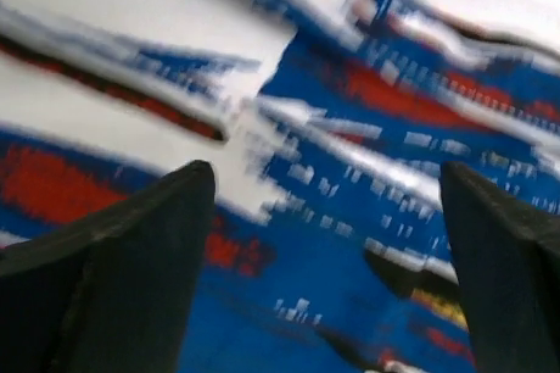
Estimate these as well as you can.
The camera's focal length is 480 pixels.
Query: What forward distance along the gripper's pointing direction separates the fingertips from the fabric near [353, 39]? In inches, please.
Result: 2.5 in.
